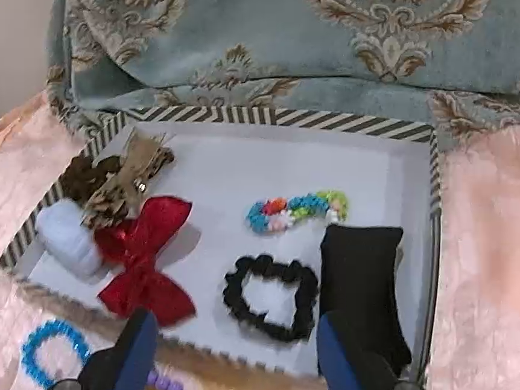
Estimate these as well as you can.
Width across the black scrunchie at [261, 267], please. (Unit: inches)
roughly 2.3 in
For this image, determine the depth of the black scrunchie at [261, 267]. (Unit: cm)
I'd say 25.1 cm.
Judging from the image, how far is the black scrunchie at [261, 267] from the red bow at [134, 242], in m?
approx 0.095 m
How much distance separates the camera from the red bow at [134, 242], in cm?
26.7 cm, roughly.
